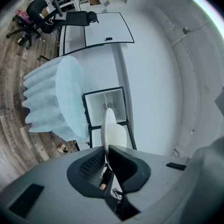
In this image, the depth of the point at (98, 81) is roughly 1.19 m.
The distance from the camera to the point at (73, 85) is 0.52 m.
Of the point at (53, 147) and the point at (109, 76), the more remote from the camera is the point at (109, 76).
